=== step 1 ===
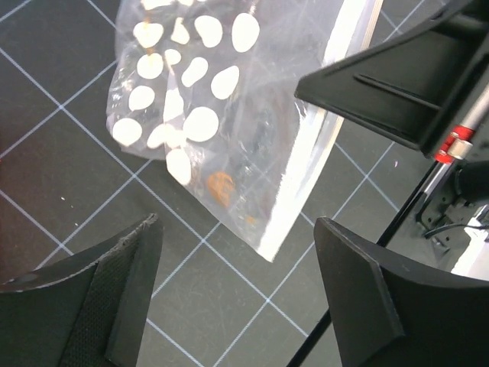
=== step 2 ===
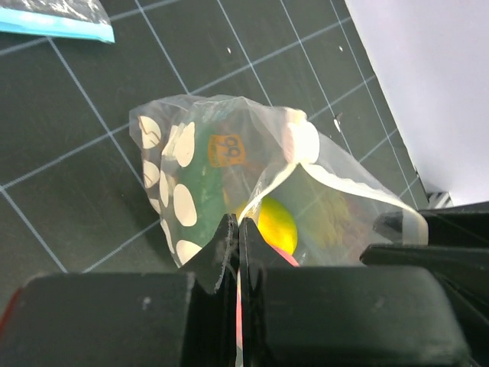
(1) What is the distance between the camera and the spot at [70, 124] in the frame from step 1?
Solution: ~0.326 meters
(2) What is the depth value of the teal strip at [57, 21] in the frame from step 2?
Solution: ~0.279 meters
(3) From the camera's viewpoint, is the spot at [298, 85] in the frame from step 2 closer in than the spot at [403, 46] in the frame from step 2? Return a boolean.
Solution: true
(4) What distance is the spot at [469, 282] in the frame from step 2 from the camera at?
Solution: ~0.140 meters
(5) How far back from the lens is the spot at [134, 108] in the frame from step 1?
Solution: ~0.332 meters
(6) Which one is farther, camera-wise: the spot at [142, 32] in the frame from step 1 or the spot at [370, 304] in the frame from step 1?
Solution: the spot at [142, 32] in the frame from step 1
